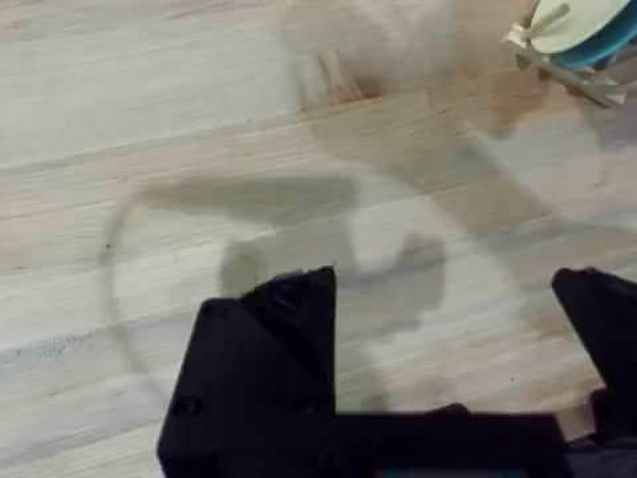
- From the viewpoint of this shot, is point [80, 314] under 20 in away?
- yes
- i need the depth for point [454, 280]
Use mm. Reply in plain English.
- Point [454, 280] is at a depth of 440 mm.
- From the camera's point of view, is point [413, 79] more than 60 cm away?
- no
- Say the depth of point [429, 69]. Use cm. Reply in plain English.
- The camera sees point [429, 69] at a depth of 42.8 cm.
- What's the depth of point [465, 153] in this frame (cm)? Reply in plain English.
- Point [465, 153] appears at a camera distance of 43.6 cm.
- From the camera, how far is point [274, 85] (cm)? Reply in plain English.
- The estimated depth of point [274, 85] from the camera is 41.0 cm.
